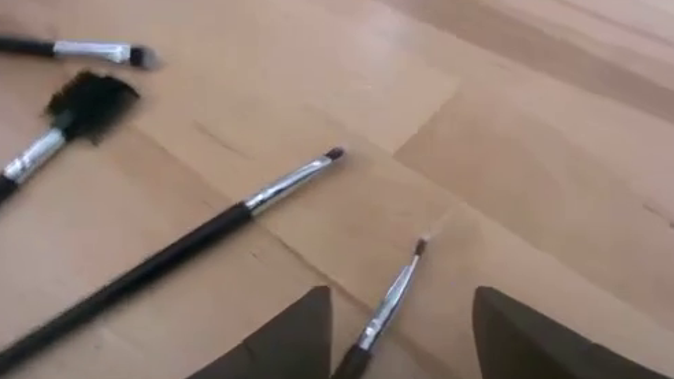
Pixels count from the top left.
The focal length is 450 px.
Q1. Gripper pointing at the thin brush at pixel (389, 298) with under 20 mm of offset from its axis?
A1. Yes

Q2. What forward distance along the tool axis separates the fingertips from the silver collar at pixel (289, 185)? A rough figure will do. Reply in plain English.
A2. The silver collar at pixel (289, 185) lies ahead of the gripper tips, along the gripper axis, by 4 cm.

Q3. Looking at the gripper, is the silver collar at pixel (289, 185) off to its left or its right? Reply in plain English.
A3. Compared with the jaws, the silver collar at pixel (289, 185) is off to the left.

